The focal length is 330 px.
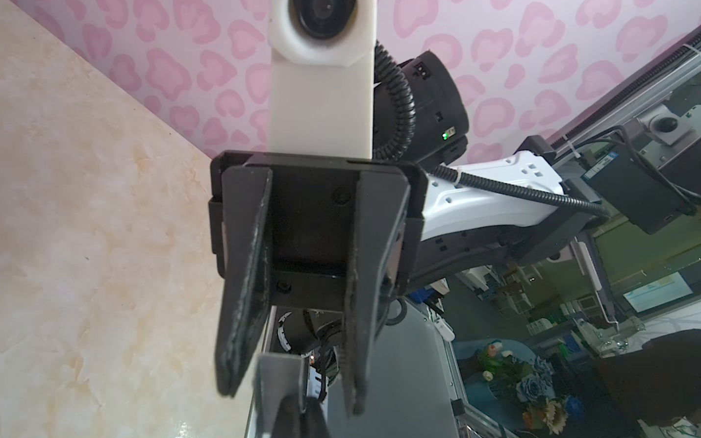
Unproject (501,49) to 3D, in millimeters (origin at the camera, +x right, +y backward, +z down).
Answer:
(242, -599, -262)

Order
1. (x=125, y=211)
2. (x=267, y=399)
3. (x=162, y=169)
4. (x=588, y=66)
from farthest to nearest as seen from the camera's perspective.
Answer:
(x=588, y=66) → (x=162, y=169) → (x=125, y=211) → (x=267, y=399)

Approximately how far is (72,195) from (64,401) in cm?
23.4

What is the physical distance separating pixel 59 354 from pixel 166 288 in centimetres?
13.7

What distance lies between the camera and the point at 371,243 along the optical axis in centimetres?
11.3

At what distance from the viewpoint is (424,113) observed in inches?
8.45

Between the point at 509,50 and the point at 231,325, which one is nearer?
the point at 231,325

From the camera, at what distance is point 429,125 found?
215 millimetres

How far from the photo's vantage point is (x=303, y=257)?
16.2cm

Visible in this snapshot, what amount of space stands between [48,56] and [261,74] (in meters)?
0.34

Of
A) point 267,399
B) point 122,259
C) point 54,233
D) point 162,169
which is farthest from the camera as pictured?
point 162,169

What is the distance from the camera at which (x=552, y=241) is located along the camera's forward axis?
35.3cm

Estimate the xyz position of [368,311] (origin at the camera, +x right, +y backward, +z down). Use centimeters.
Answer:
(0.4, -9.5, 2.5)

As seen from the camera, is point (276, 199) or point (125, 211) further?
point (125, 211)

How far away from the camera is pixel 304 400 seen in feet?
0.28

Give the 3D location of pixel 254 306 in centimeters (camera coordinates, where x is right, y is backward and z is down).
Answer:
(-3.2, -10.5, 2.7)

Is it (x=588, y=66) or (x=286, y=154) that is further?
(x=588, y=66)

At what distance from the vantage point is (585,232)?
37.1cm

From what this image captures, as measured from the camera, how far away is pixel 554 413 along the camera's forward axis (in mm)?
1232

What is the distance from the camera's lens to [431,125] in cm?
21.5

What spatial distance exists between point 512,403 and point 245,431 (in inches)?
48.00

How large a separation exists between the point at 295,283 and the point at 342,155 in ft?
0.20

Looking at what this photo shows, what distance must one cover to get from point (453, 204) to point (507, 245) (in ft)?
0.33
